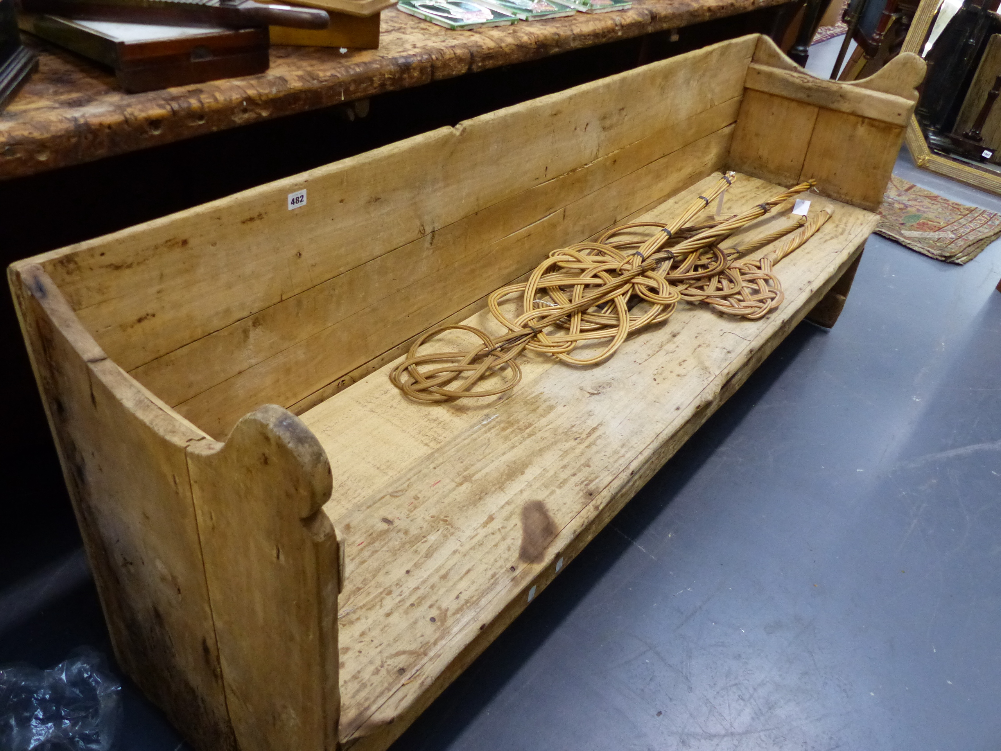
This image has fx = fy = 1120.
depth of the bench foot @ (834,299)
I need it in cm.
roughly 426.1 centimeters
